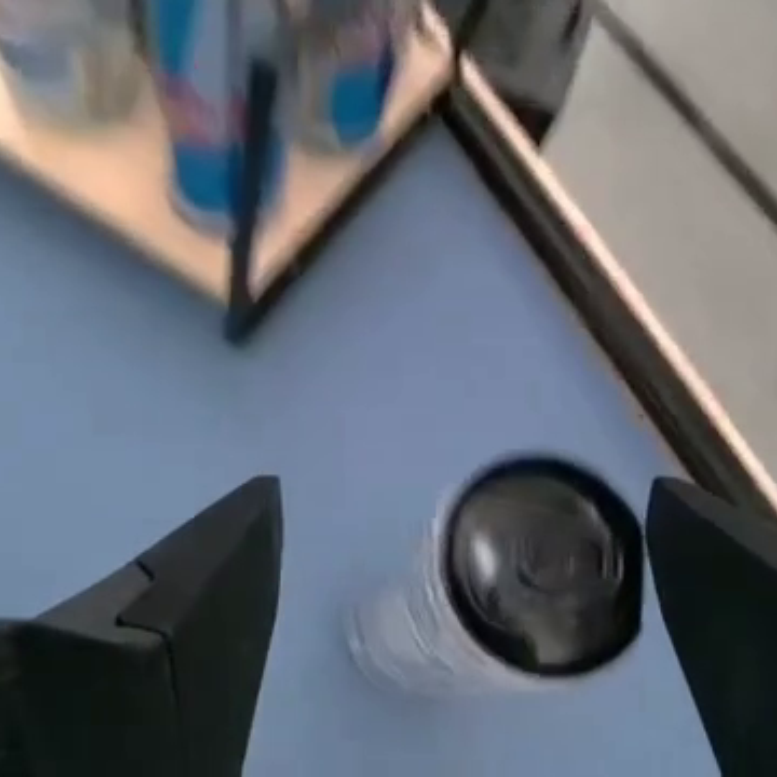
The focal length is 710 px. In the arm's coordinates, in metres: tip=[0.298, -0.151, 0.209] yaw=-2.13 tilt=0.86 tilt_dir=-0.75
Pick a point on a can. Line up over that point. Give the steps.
Can: at (510, 616)
Going straight down, the gripper lands at: (330, 662)
Offset right in the image: about 0.022 m
Offset up in the image: about -0.007 m, after correcting for the viewing angle (in raw pixels, the point is above the landing spot)
Image right, in the arm's axes = (cos(yaw), sin(yaw)) = (cos(-2.13), sin(-2.13)) = (-0.531, -0.848)
Image up, in the arm's axes = (-sin(yaw), cos(yaw)) = (0.848, -0.531)
Move = offset right * image right + offset up * image up = 0.022 * (-0.531, -0.848) + (-0.007) * (0.848, -0.531) = (-0.018, -0.015) m
Target = tip + move = (0.298, -0.151) + (-0.018, -0.015) = (0.280, -0.166) m
Length of the move = sqrt((-0.018)^2 + (-0.015)^2) = 0.023 m
Lined up before the move (within 0.02 m)? 0.023 >= 0.02, so no
